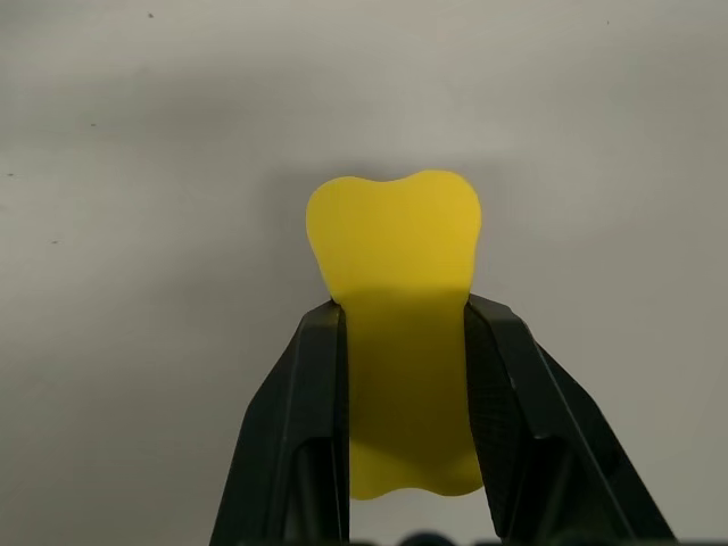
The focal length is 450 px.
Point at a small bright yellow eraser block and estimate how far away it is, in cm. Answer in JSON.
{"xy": [396, 330], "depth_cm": 8.8}
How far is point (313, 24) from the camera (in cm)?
13.2
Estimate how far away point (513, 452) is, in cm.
6.6
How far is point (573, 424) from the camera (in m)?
0.061
